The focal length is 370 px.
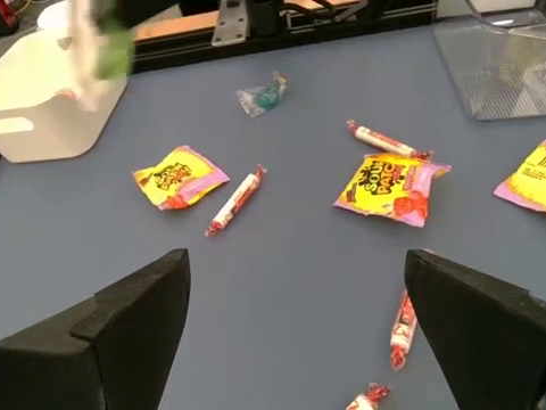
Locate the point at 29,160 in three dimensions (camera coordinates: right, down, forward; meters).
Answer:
(-0.304, -0.056, 0.450)

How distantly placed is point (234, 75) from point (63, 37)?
26.7 centimetres

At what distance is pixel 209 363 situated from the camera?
0.256 m

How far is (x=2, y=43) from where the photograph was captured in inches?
123.88

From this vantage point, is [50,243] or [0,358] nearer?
[0,358]

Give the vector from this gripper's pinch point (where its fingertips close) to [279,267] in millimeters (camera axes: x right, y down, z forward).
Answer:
(-3, 30, 188)

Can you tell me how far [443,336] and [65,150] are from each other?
1.512ft

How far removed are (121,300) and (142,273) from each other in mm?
14

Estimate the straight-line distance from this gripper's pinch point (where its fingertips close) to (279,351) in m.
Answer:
0.165

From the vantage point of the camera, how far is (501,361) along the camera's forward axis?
7.1 centimetres

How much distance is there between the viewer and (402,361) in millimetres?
233

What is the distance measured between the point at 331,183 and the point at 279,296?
121mm

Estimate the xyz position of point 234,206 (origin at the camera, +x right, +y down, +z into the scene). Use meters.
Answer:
(-0.035, 0.002, 0.336)

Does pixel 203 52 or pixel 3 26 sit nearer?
pixel 203 52

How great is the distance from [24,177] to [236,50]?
0.324 meters

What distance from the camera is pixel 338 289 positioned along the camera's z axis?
0.906 feet

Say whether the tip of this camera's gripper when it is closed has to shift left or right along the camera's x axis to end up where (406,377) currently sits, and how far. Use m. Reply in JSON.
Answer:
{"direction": "right", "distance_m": 0.076}

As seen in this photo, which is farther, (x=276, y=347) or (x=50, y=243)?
(x=50, y=243)

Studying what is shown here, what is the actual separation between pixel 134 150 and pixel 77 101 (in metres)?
0.084

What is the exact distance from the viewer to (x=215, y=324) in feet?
0.900

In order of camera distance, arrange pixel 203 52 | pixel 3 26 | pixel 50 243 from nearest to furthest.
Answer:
pixel 50 243
pixel 203 52
pixel 3 26

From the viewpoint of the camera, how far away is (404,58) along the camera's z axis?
458 mm

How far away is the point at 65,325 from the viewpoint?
0.063 m

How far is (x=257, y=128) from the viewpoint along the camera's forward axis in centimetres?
41.9

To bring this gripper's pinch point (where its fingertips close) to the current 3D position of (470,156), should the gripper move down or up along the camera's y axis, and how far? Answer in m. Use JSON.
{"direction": "up", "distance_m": 0.064}

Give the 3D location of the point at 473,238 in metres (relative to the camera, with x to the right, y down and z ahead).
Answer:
(0.155, 0.026, 0.286)

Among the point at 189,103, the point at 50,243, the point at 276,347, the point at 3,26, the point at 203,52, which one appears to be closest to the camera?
the point at 276,347
